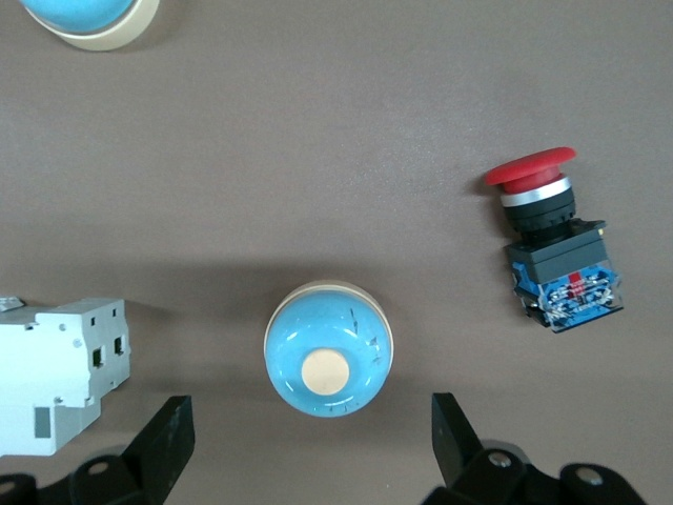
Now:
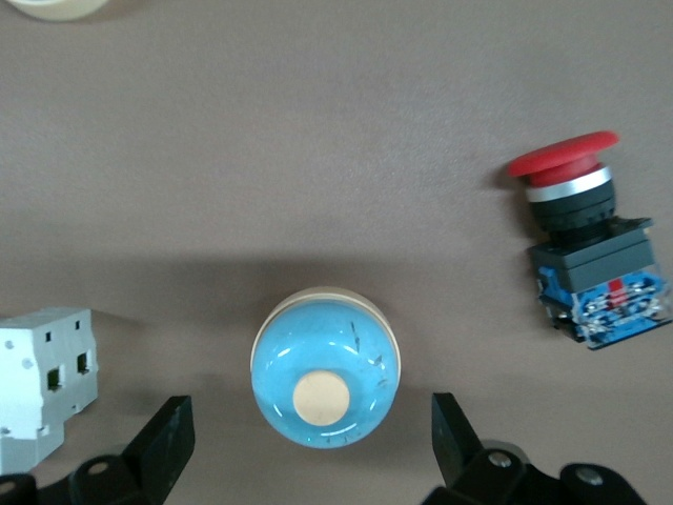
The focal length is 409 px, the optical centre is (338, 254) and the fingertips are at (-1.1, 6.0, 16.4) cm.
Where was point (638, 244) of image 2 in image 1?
[594, 243]
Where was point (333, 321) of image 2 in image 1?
[335, 308]
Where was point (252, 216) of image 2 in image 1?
[265, 218]
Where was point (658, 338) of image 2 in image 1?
[612, 323]
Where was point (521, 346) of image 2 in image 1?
[498, 332]
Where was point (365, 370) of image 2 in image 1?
[362, 349]
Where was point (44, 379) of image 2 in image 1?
[90, 357]
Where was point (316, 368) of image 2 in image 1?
[320, 347]
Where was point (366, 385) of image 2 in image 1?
[363, 362]
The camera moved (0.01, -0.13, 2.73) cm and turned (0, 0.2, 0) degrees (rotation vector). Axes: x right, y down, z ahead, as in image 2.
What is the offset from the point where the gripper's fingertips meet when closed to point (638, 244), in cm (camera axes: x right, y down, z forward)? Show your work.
Same point in image 1: (594, 243)
Lens distortion: small
Corrected for the turn = (594, 243) rotated by (0, -0.2, 0) degrees = (592, 243)
Shift in x = 592 - 638 = -46 px
Pixels from centre = 592 - 338 = 254 px
Depth = (focal length * move right - pixels from centre * move ahead) / shift = (409 * 0.01 - 254 * 2.73) / (-46) = (4.09 - 693.42) / (-46) = -689.33 / (-46) = 15.0 cm
Right of the camera ~ 11.2 cm
Down from the camera ~ -0.4 cm
From the fingertips = (right, down, depth) - fingertips = (11.2, -0.4, 15.0) - (-1.1, 6.0, 16.4) = (12.3, -6.4, -1.4) cm
Between the fingers? no
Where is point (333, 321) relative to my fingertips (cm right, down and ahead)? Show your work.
Same point in image 1: (335, 308)
Lens distortion: small
Corrected for the turn = (335, 308) rotated by (0, -0.2, 0) degrees = (334, 308)
Shift in y = 308 - 321 = -13 px
Pixels from centre = 308 - 254 = 54 px
Depth = (focal length * move down - pixels from centre * move ahead) / shift = (409 * (-0.13) - 54 * 2.73) / (-13) = (-53.17 - 147.42) / (-13) = -200.59 / (-13) = 15.4 cm
Right of the camera = (x - centre x) * depth / focal length = (333 - 338) * 15.4 / 409 = -0.2 cm
Down from the camera = (y - centre y) * depth / focal length = (321 - 254) * 15.4 / 409 = 2.5 cm
From the fingertips = (right, down, depth) - fingertips = (-0.2, 2.5, 15.4) - (-1.1, 6.0, 16.4) = (0.9, -3.5, -1.0) cm
Between the fingers? no
